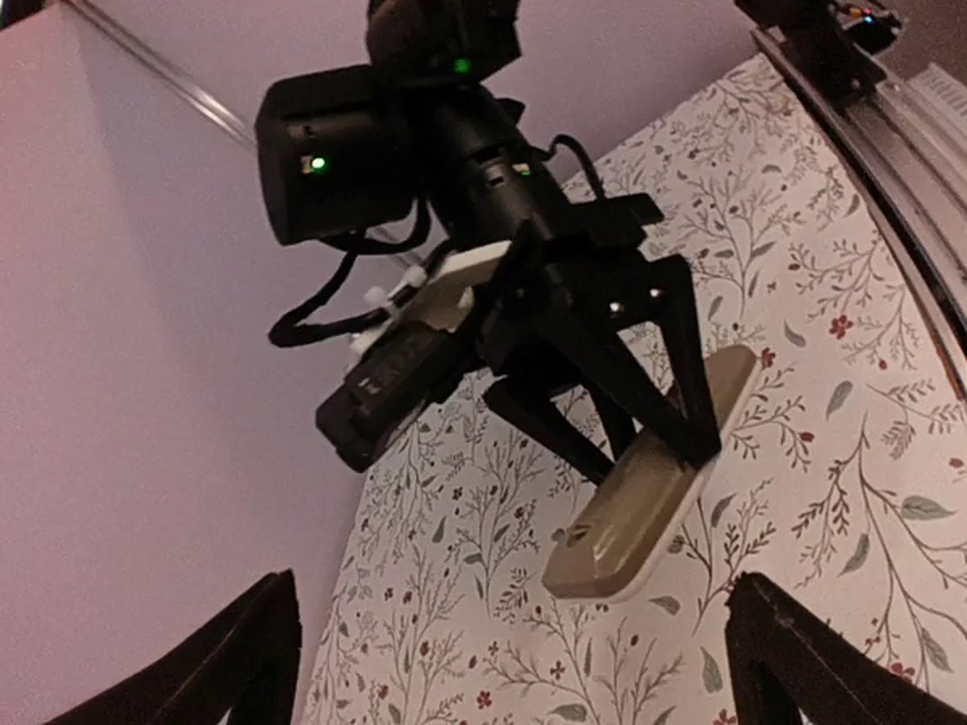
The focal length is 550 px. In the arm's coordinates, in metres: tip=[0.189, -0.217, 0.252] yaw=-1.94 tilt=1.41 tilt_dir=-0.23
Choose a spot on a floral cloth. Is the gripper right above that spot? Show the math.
Floral cloth: at (848, 494)
Where the gripper would land: (819, 716)
Offset right in the picture ≈ 0.056 m
Offset up in the picture ≈ 0.117 m
Picture right, in the arm's axes = (cos(yaw), sin(yaw)) = (cos(-1.94), sin(-1.94)) = (-0.361, -0.933)
Picture up, in the arm's axes = (-sin(yaw), cos(yaw)) = (0.933, -0.361)
Move = offset right × picture right + offset up × picture up = 0.056 × (-0.361, -0.933) + 0.117 × (0.933, -0.361) = (0.089, -0.094) m
Target = tip + move = (0.189, -0.217) + (0.089, -0.094) = (0.278, -0.311) m
Distance to move = √(0.089² + (-0.094)²) = 0.129 m
Lined up (within 0.02 m)? 0.129 ≥ 0.02, so no
